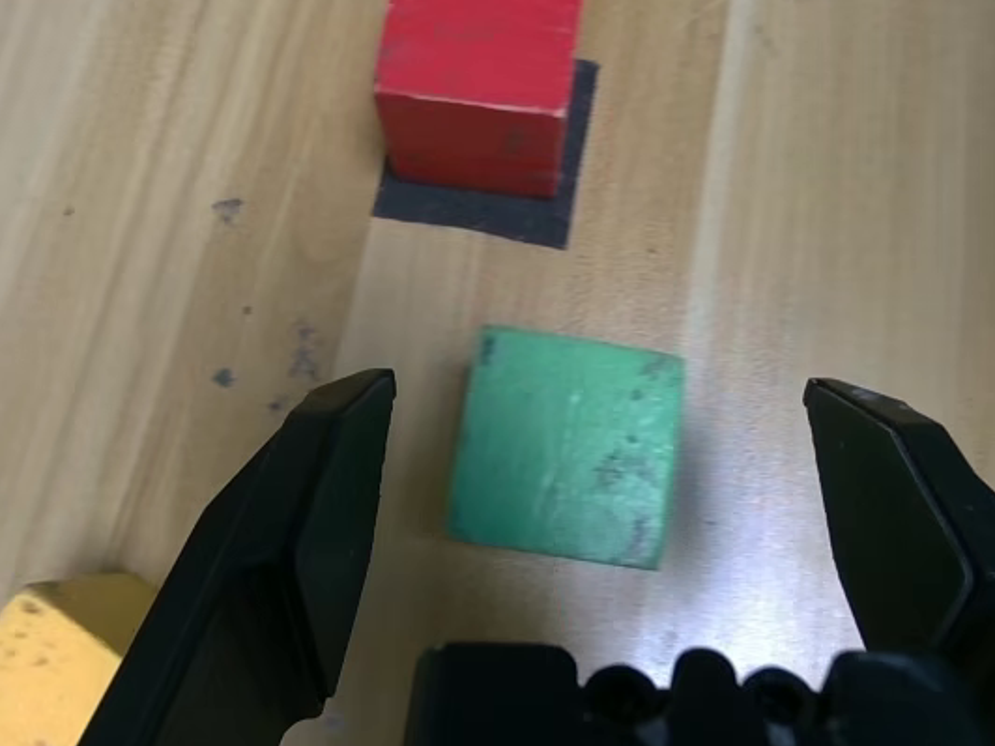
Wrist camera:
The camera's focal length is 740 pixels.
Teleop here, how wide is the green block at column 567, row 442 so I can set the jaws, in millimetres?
Something like 40 mm.
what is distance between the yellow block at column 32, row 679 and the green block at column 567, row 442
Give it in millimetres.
That's roughly 101 mm.
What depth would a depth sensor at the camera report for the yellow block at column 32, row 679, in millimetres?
Close to 126 mm.
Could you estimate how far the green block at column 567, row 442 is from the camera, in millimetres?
Depth: 137 mm.
